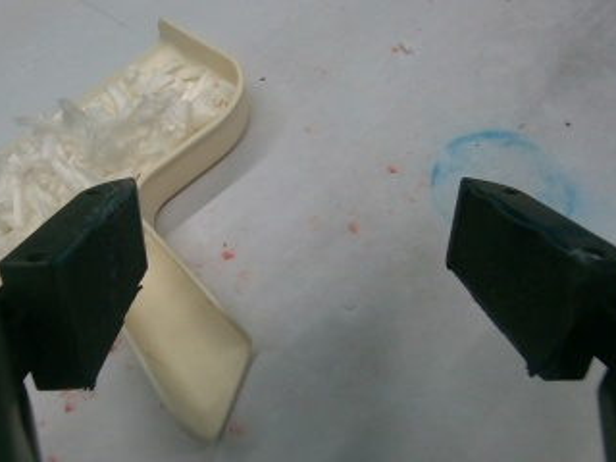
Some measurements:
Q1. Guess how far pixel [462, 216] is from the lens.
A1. 10 centimeters

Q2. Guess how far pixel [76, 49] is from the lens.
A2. 25 centimeters

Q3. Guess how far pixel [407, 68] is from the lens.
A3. 19 centimeters

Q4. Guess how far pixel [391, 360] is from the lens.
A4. 12 centimeters

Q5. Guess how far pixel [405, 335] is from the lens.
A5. 13 centimeters

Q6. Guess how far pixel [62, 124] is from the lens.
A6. 15 centimeters

